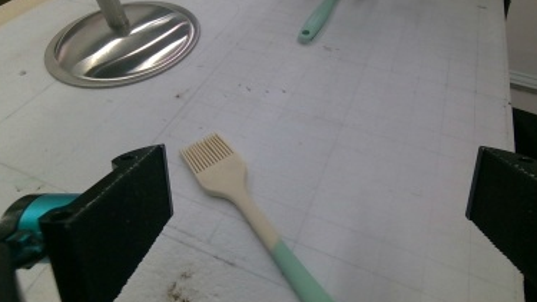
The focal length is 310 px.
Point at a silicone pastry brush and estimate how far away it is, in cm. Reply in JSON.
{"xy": [216, 165], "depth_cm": 21.1}
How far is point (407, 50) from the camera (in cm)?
29.9
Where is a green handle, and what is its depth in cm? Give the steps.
Location: (315, 298)
Edges: (294, 290), (311, 275)
Size in the image = sqrt((311 - 294)^2 + (290 - 275)^2) = 23 px
Actual size: about 1.2 cm
Distance = focal length * actual size / size in the image = 310 * 1.2 / 23 = 16.2 cm
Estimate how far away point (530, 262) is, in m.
0.075
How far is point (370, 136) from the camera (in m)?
0.232
